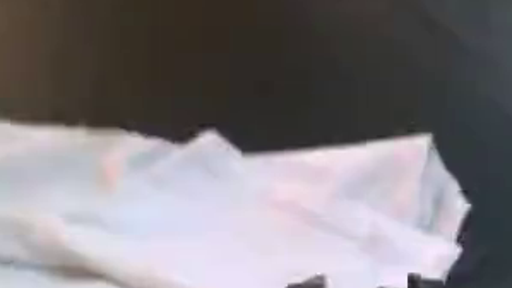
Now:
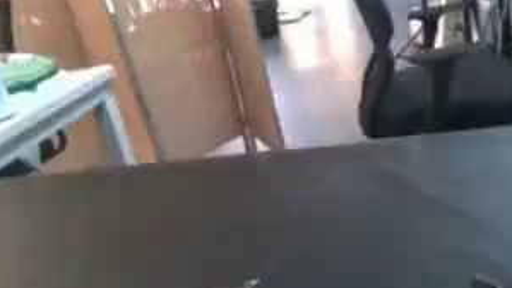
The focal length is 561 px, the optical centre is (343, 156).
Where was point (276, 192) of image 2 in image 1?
[308, 10]
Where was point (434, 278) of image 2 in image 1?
[450, 122]
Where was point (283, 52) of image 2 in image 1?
out of view
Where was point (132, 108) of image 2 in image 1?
out of view
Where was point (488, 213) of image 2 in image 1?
out of view
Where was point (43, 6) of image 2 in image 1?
out of view
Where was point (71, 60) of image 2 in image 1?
out of view
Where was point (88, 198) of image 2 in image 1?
out of view
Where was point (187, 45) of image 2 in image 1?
out of view
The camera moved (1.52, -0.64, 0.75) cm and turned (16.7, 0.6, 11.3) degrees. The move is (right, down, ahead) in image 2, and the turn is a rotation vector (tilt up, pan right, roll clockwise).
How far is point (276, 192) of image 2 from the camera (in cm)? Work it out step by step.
Same point in image 1: (308, 10)
Lens distortion: small
Without the rotation = (308, 10) rotated by (-16.7, -0.6, -11.3) degrees = (292, 186)
Shift in x = 292 - 276 = 16 px
Pixels from centre = 292 - 343 = -51 px
Depth = (focal length · move right - pixels from centre · move ahead) / shift = (561 · 1.52 - (-51) · 0.75) / 16 = (852.72 - (-38.25)) / 16 = 890.97 / 16 = 55.7 cm
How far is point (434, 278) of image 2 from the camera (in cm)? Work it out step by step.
Same point in image 1: (450, 122)
Lens distortion: small
Without the rotation = (450, 122) rotated by (-16.7, -0.6, -11.3) degrees = (453, 266)
Shift in x = 453 - 434 = 19 px
Pixels from centre = 453 - 343 = 110 px
Depth = (focal length · move right - pixels from centre · move ahead) / shift = (561 · 1.52 - 110 · 0.75) / 19 = (852.72 - 82.5) / 19 = 770.22 / 19 = 40.5 cm
